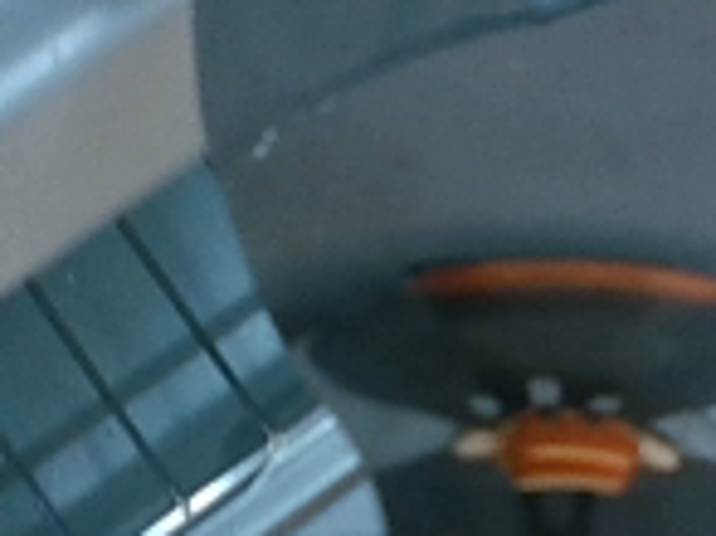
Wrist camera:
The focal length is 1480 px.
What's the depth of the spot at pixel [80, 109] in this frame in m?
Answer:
The spot at pixel [80, 109] sits about 0.141 metres away.
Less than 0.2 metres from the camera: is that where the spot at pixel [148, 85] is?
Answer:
yep
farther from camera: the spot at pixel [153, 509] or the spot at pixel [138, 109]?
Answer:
The spot at pixel [153, 509].
